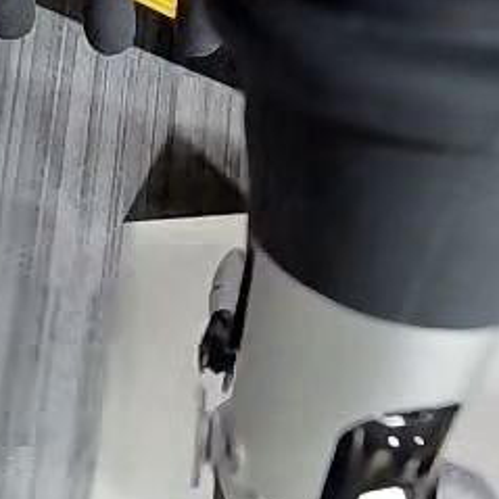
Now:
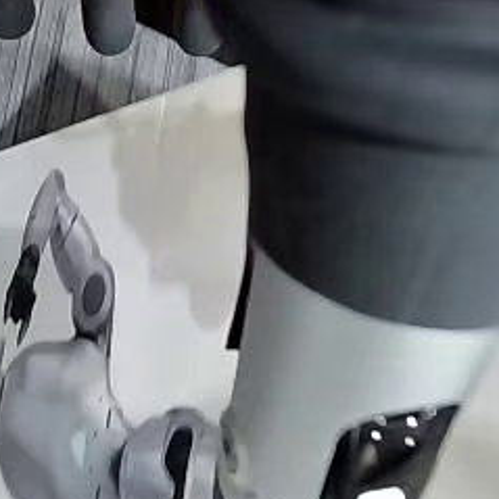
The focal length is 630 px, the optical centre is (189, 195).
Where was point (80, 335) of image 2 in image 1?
hidden
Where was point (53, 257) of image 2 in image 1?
hidden
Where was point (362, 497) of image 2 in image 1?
on the gripper
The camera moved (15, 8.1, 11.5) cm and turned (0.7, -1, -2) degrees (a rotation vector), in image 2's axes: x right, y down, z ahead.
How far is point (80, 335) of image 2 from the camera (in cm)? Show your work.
In image 1: hidden, so can't triangulate
Depth: about 41.9 cm
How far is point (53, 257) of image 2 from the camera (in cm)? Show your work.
In image 1: hidden, so can't triangulate
Depth: about 47.5 cm
